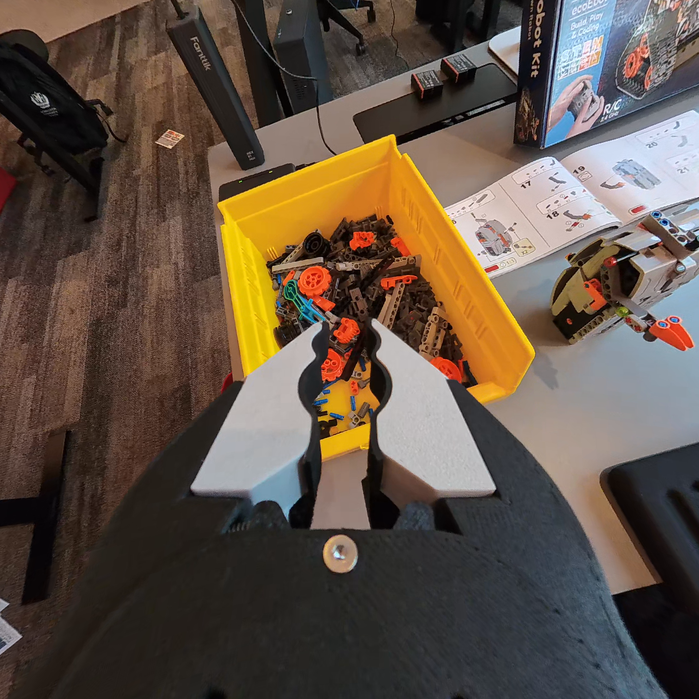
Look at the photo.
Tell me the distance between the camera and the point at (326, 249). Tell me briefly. Close to 38.4 centimetres.
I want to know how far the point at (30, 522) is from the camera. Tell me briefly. Somewhere near 100.8 centimetres.
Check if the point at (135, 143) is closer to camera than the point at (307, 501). no
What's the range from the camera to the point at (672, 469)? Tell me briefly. Depth: 23.6 centimetres.
